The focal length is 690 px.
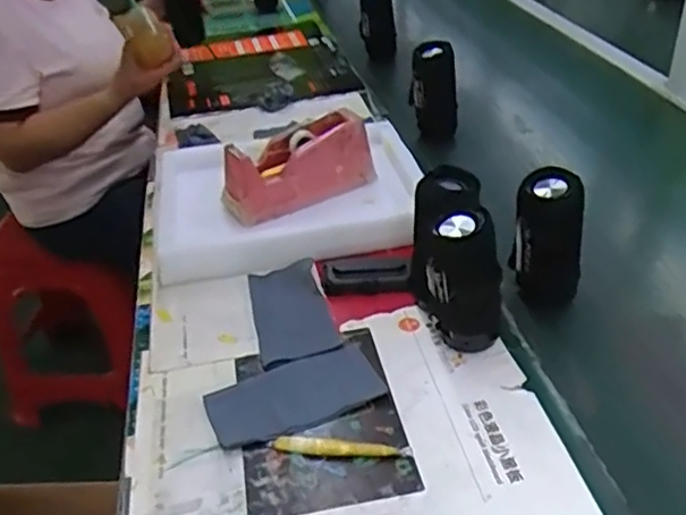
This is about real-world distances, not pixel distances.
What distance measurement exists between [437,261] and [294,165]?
0.320m

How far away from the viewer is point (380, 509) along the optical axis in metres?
0.563

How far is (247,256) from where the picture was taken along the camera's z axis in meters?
0.842

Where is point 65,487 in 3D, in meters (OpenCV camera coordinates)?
(-0.441, 0.364, 1.100)

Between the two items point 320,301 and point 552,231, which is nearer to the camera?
point 552,231

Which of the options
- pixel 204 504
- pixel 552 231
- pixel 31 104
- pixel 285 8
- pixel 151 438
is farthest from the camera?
pixel 285 8

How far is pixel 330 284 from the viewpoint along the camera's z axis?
80.8 centimetres

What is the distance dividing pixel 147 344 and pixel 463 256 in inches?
13.89

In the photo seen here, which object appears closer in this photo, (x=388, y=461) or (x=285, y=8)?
(x=388, y=461)

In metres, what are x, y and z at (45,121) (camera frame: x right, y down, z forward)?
(-0.584, -0.267, 1.364)

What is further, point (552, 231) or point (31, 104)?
point (31, 104)

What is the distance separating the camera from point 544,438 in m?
0.597

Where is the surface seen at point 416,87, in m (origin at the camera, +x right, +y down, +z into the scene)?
(0.119, -0.275, 1.123)

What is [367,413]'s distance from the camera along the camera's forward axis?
646 millimetres

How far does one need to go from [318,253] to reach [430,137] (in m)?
0.417

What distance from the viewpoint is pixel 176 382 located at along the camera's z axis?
0.707 meters

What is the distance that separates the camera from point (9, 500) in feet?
3.596

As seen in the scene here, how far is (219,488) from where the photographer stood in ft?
1.927

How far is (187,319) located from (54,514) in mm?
543

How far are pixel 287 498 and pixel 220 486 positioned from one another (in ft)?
0.197

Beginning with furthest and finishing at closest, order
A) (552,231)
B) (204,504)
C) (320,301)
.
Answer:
(320,301) > (552,231) > (204,504)

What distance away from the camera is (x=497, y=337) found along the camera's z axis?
0.698m

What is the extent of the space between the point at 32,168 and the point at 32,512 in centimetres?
69.4
